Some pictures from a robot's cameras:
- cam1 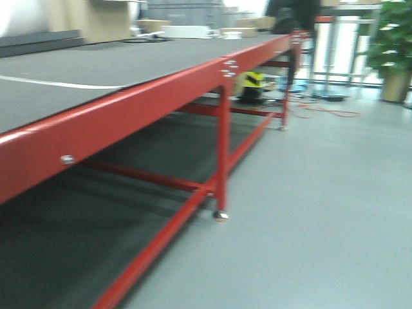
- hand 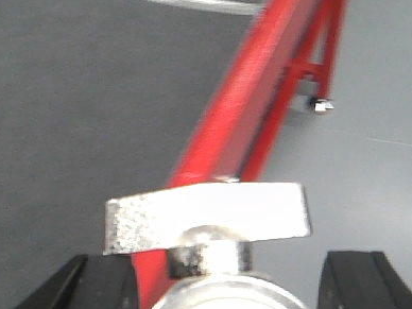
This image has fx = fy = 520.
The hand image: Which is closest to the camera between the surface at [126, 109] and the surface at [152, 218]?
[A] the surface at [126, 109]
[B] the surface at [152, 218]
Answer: [B]
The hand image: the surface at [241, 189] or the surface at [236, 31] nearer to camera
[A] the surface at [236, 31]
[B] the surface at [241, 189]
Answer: [B]
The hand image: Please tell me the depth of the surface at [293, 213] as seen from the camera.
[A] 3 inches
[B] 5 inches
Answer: [B]
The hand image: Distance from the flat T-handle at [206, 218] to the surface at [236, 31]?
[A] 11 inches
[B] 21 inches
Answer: [B]
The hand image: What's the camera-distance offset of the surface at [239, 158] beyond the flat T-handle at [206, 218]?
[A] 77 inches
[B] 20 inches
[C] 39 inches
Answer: [B]
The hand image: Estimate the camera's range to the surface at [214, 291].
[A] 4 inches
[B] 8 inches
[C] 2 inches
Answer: [A]
